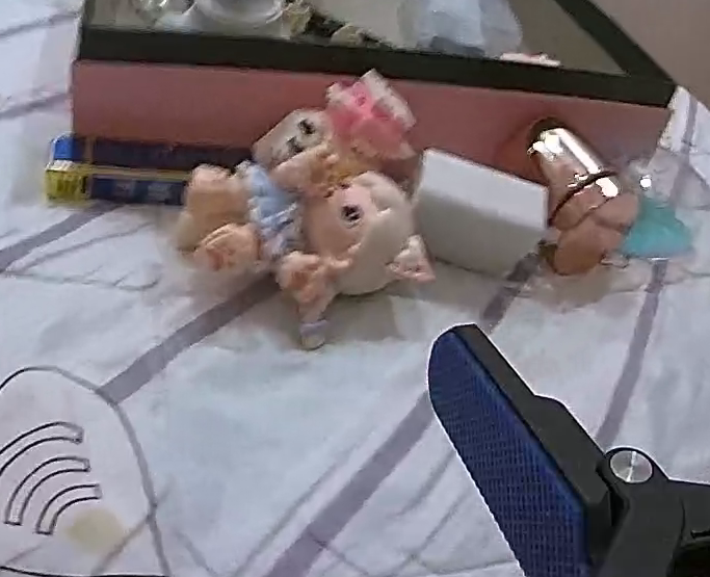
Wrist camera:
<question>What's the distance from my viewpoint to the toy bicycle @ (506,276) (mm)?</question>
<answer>Not in frame.</answer>
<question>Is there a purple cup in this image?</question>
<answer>Nope.</answer>
